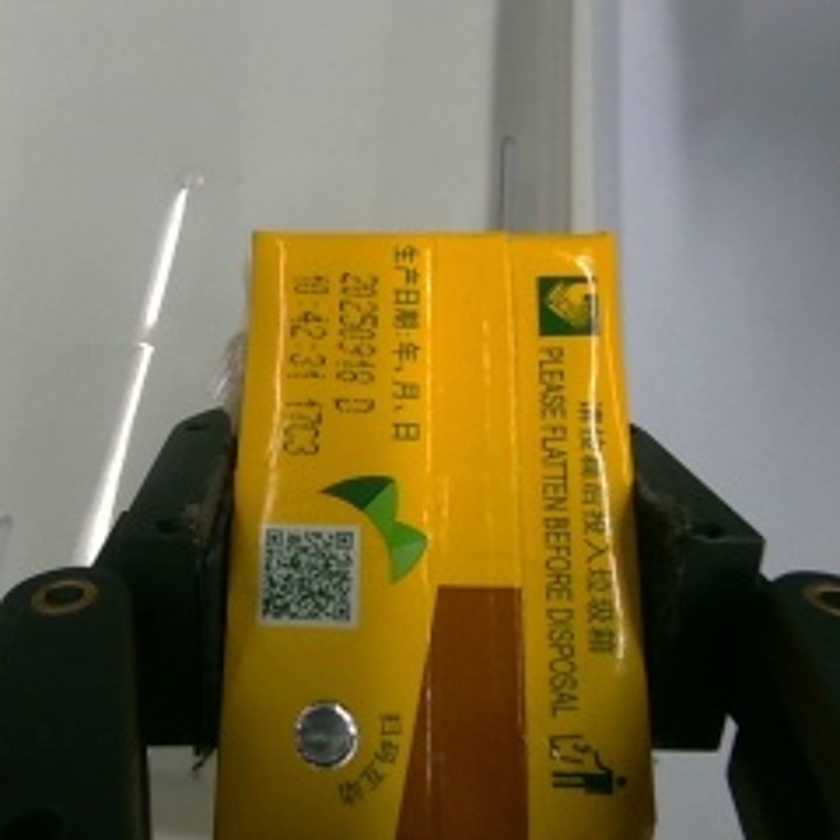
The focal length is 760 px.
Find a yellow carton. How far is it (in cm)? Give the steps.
Location: (414, 390)
Endpoints: (236, 537), (631, 537)
Size in pixels = 631 − 236 = 395 px
Physical size ≈ 4.2 cm
Depth = focal length × physical size ÷ size in pixels = 760 × 4.2 ÷ 395 = 8.1 cm
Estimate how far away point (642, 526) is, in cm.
7.9
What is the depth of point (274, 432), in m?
0.085
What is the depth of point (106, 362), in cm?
20.1
